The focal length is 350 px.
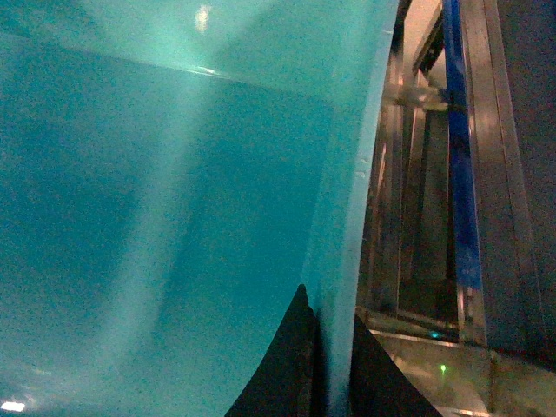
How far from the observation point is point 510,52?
0.337 m

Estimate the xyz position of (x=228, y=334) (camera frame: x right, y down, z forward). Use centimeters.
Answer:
(-2.7, 5.6, 16.3)

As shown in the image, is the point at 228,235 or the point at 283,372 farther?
the point at 228,235

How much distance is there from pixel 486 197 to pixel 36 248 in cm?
31.4

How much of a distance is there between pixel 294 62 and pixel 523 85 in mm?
259

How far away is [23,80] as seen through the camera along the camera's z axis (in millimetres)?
200

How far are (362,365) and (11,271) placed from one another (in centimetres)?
18.0

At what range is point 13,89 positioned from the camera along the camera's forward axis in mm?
196

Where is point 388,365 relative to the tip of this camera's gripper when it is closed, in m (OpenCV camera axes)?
(0.012, 0.008, -0.031)

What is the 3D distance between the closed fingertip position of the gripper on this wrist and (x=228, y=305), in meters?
0.079

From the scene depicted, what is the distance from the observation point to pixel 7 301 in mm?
165

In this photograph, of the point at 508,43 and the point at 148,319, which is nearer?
the point at 148,319

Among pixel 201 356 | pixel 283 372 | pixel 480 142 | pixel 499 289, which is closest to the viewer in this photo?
pixel 283 372

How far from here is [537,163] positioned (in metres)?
0.282

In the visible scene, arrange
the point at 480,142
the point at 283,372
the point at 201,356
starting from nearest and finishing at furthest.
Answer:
the point at 283,372, the point at 201,356, the point at 480,142

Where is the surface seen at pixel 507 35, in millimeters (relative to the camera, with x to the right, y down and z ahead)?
(220, -179, 345)

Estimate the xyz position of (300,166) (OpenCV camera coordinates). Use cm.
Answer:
(0.8, -2.6, 18.7)

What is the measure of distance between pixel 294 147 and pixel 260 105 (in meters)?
0.032

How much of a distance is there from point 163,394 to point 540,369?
0.649 ft

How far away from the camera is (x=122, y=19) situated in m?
0.188

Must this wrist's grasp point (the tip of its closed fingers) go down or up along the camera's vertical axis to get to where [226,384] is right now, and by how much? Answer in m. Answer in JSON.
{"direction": "down", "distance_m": 0.053}

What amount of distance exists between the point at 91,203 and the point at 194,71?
9.3 centimetres

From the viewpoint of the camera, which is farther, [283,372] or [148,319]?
[148,319]

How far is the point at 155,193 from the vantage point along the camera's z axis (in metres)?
0.183

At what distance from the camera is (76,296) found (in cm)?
16.8

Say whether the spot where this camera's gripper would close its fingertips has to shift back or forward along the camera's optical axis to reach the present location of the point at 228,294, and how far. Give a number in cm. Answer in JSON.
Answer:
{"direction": "forward", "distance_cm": 6.8}

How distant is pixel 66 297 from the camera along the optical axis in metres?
0.168
